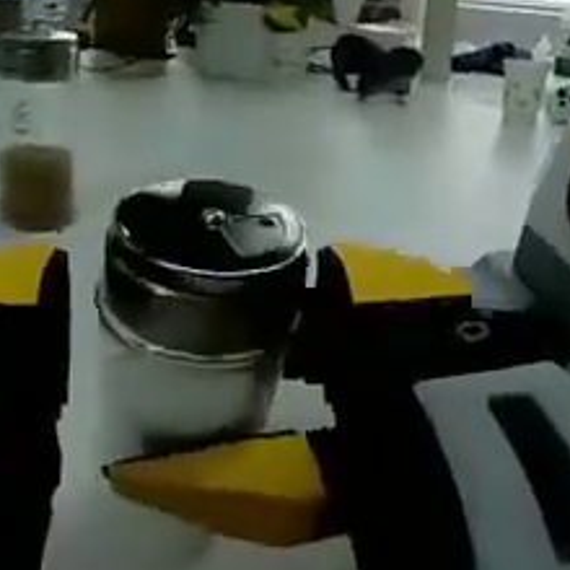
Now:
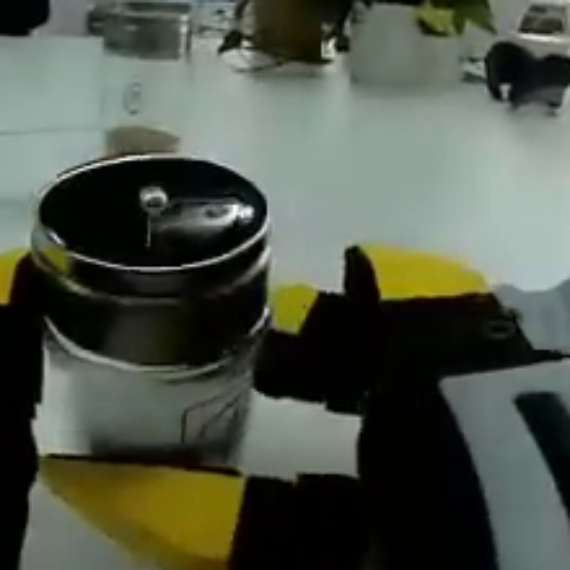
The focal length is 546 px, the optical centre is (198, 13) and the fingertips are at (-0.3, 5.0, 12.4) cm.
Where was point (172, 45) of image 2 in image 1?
[62, 67]
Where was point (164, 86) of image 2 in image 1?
[49, 105]
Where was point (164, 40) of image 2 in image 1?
[57, 63]
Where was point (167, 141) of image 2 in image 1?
[60, 156]
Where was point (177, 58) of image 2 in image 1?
[64, 78]
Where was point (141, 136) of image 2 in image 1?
[33, 153]
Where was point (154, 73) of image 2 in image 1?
[41, 94]
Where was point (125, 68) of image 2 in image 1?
[14, 91]
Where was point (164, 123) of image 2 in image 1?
[52, 139]
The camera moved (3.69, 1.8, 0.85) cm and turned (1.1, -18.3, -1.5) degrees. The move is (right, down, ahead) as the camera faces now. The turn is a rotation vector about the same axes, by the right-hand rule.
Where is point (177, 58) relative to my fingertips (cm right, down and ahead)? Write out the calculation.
In image 1: (64, 78)
Lens distortion: small
Without the rotation = (64, 78) rotated by (-1.1, 18.3, 1.5) degrees = (239, 86)
Shift in x = 239 - 177 = 62 px
Pixels from centre = 239 - 198 = 41 px
Depth = (focal length × move right - pixels from centre × move ahead) / shift = (546 × 3.69 - 41 × 0.85) / 62 = (2014.74 - 34.85) / 62 = 1979.89 / 62 = 31.9 cm
Right of the camera = (x - centre x) × depth / focal length = (177 - 198) × 31.9 / 546 = -1.2 cm
Down from the camera = (y - centre y) × depth / focal length = (58 - 13) × 31.9 / 546 = 2.6 cm
From the fingertips = (right, down, depth) - fingertips = (-1.2, 2.6, 31.9) - (-0.3, 5.0, 12.4) = (-0.9, -2.4, 19.5) cm
Between the fingers? no
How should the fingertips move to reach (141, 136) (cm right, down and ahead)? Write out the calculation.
In image 1: (33, 153)
Lens distortion: too large to triangulate
Depth ≈ 31.8 cm
Right of the camera ≈ -3.4 cm
Down from the camera ≈ 7.3 cm
From the fingertips = (right, down, depth) - fingertips = (-3.4, 7.3, 31.8) - (-0.3, 5.0, 12.4) = (-3.1, 2.3, 19.4) cm
Between the fingers? no
